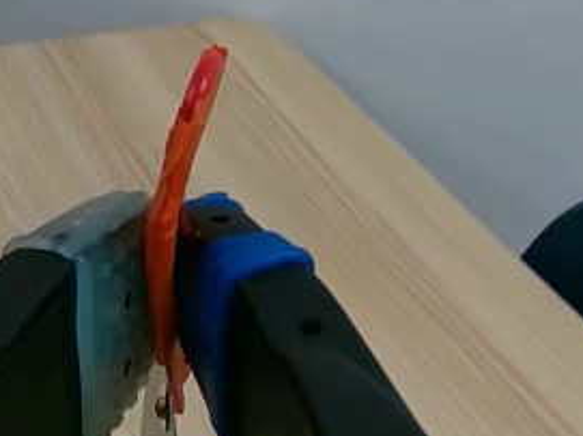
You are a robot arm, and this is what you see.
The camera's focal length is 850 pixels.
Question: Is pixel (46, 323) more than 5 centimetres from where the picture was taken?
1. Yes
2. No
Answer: 1.

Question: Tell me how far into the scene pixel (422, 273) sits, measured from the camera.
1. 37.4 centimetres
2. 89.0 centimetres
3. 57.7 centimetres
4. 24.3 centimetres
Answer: 3.

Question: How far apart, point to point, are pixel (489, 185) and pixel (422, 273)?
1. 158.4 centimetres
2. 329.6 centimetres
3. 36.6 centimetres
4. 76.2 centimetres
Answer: 3.

